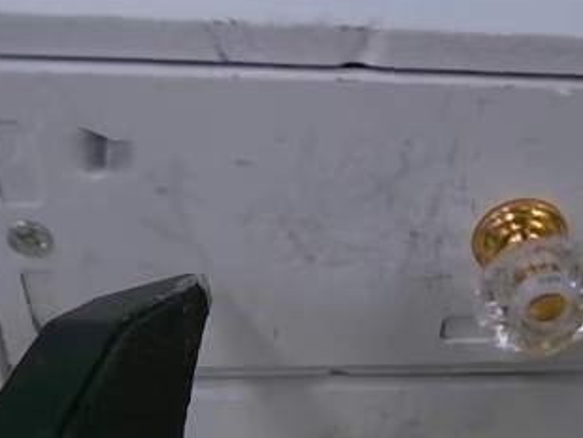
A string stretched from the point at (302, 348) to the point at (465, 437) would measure 4 cm.
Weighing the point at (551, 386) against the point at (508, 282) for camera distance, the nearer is the point at (508, 282).
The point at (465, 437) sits 13 cm from the camera.
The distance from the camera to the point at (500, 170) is 10 cm.
